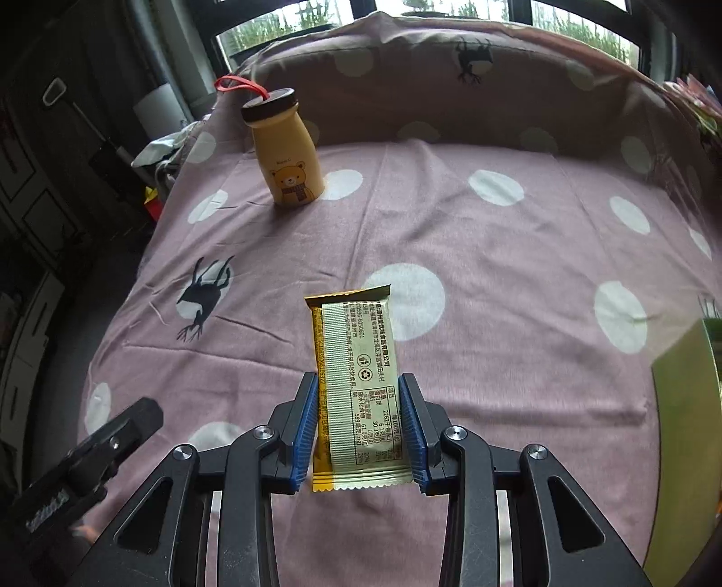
Which of the mauve polka-dot cloth at 497,280 and the spot at 329,95 is at the front, depth-wise?
A: the spot at 329,95
B: the mauve polka-dot cloth at 497,280
Answer:
B
Range to the spot at 398,231?
A: 9.8 inches
B: 4.3 inches
C: 6.5 inches
D: 2.9 inches
Answer:
A
How far does the spot at 462,413 lie from the point of view of this shot?
A: 3.6 inches
B: 6.1 inches
Answer:
B
what depth is the spot at 357,379 at
A: 4.5 inches
B: 2.3 inches
C: 1.2 inches
D: 8.9 inches
Answer:
A
Depth reading at the spot at 262,179?
A: 24.0 inches
B: 14.0 inches
Answer:
B
Distance from camera: which is greater, the spot at 133,401 or the spot at 504,510?
A: the spot at 133,401
B: the spot at 504,510
Answer:
A
Find the real distance, not the image one, between the mauve polka-dot cloth at 497,280 and the spot at 398,231.
A: 6.4 inches
B: 3.9 inches
Answer:
B
